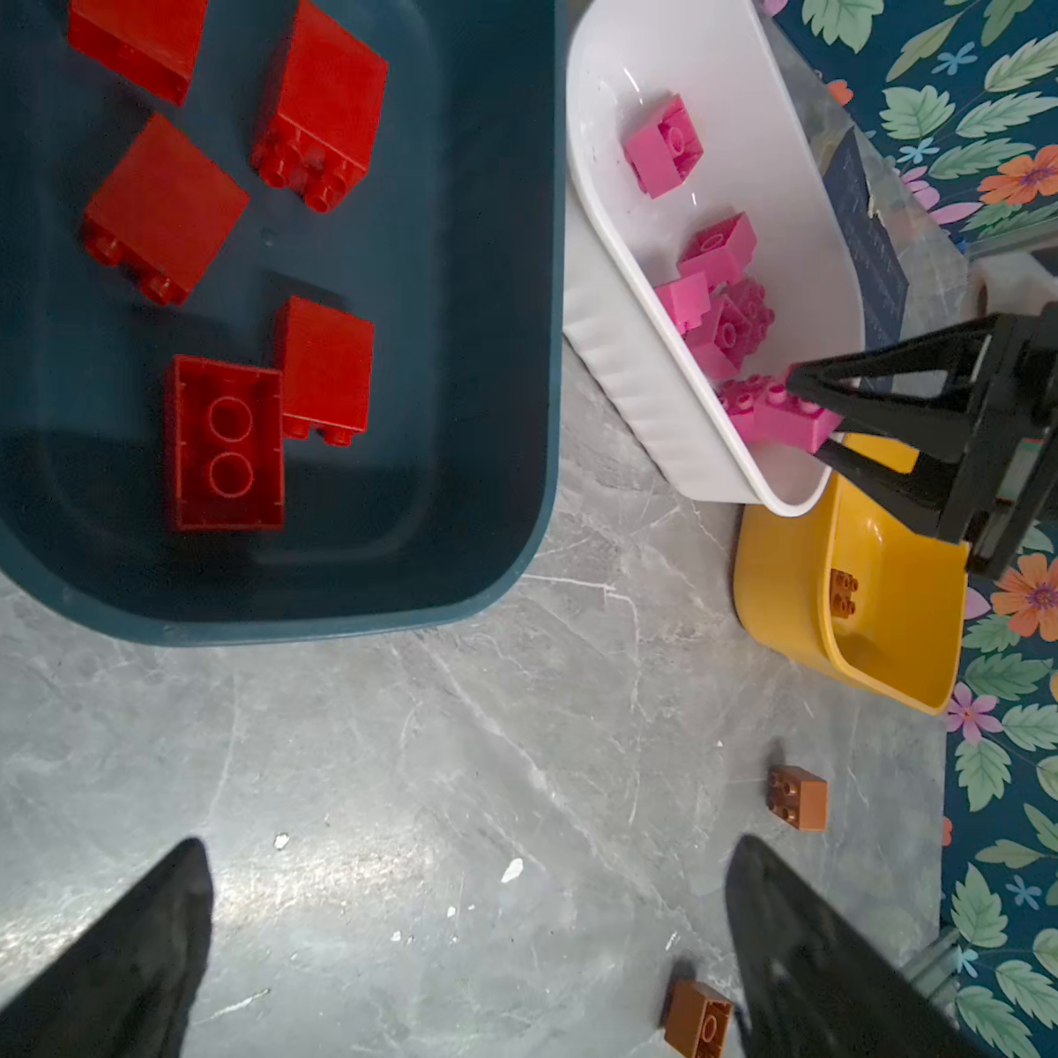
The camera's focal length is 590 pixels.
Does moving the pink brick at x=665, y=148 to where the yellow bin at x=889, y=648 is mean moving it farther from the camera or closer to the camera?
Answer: Farther.
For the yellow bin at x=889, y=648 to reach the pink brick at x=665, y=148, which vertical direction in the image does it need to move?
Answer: Up.
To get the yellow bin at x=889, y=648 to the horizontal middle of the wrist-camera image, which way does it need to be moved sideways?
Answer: Left.
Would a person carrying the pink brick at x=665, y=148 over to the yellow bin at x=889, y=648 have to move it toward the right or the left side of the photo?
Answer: Right.
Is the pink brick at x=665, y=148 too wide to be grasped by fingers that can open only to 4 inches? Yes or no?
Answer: No.
